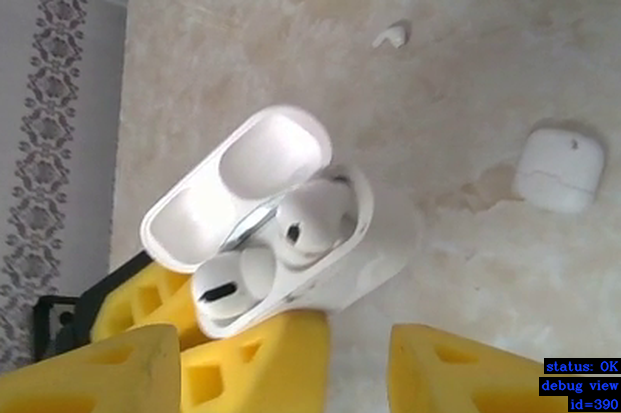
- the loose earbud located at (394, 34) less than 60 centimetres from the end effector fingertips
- yep
